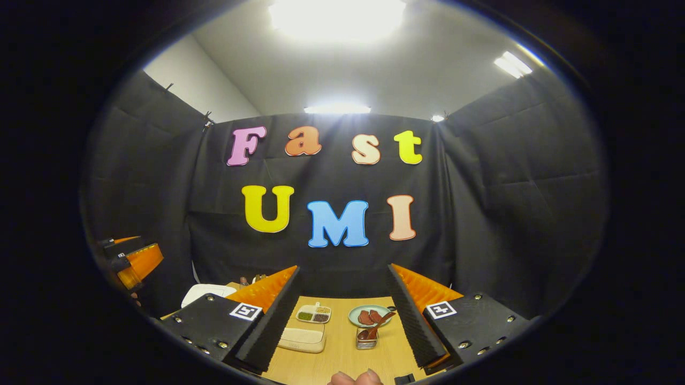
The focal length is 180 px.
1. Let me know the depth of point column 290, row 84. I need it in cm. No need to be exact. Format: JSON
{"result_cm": 195}
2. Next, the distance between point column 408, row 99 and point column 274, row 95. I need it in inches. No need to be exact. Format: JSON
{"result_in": 86}
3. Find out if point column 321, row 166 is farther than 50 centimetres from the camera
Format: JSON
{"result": true}
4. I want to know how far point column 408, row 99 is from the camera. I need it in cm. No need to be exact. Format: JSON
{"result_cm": 222}
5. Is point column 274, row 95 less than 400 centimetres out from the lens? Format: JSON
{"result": true}
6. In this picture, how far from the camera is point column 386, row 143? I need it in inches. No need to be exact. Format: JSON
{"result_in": 43}
